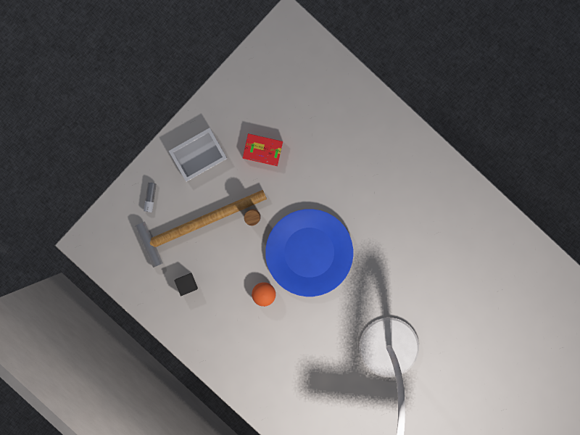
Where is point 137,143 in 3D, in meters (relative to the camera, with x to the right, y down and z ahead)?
(-0.464, -0.226, 3.498)

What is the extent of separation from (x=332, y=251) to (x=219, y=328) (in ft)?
1.09

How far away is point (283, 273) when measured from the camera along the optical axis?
277.7 centimetres

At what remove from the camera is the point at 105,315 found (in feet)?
11.43

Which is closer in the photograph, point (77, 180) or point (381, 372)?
point (381, 372)

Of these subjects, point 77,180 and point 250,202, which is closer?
point 250,202

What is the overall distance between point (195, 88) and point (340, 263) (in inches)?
38.02

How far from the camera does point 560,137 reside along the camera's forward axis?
349.2cm

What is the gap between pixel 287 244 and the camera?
2783mm

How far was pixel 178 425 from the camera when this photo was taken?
307.6 centimetres

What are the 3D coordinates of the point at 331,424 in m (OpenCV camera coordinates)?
(0.101, 0.504, 2.801)

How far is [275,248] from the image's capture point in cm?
277.5

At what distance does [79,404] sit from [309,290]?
0.61m

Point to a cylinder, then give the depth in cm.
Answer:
[252, 217], 270.3 cm

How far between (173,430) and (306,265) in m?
0.59

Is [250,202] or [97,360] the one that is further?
[97,360]

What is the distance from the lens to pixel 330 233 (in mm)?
2779

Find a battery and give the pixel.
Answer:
(150, 197)

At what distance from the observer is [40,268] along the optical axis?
3513 millimetres
